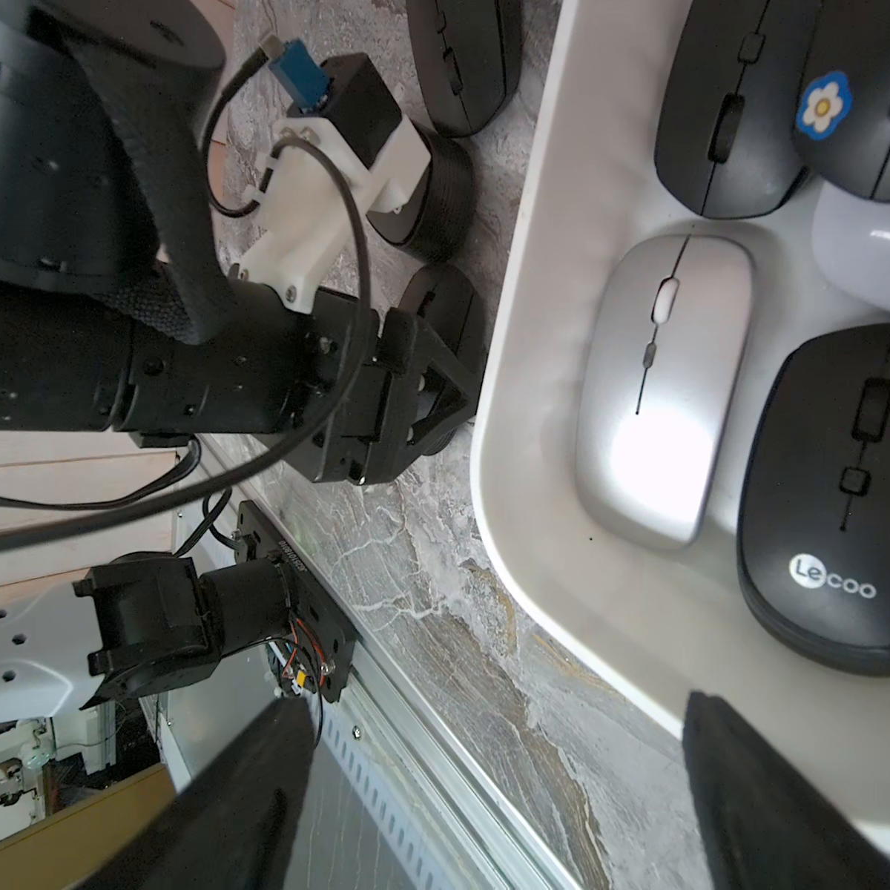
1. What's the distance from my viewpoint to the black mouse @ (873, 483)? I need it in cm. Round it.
13
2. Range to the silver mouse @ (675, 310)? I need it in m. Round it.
0.17
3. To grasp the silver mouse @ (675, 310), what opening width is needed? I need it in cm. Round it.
6
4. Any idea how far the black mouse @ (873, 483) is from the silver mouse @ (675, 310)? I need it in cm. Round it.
8
